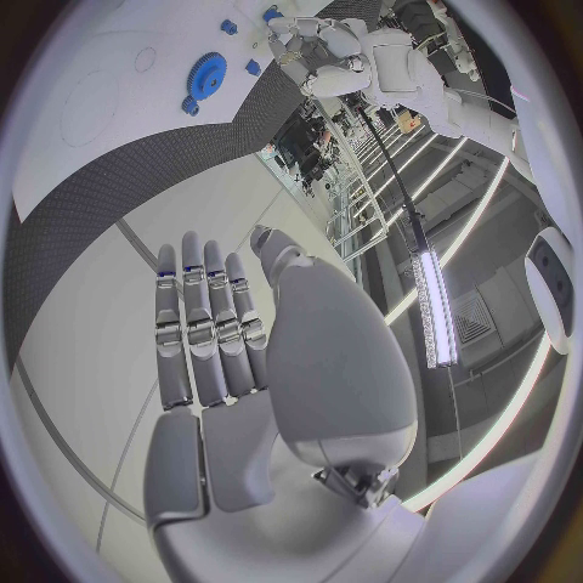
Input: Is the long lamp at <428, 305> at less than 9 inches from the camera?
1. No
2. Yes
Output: 1. No
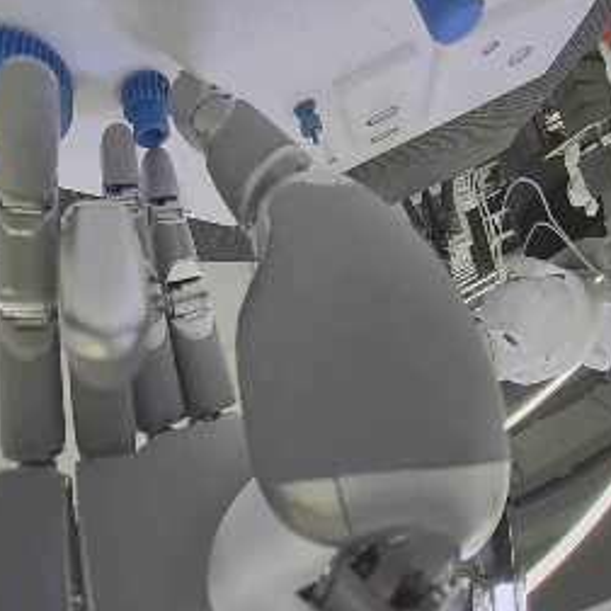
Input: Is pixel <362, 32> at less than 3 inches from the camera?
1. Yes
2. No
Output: 2. No
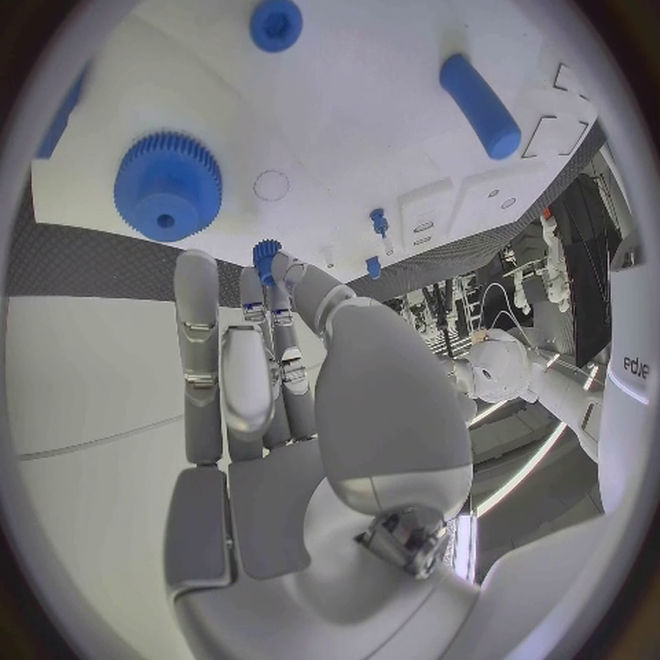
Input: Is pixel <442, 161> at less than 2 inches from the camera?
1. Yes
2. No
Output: 2. No
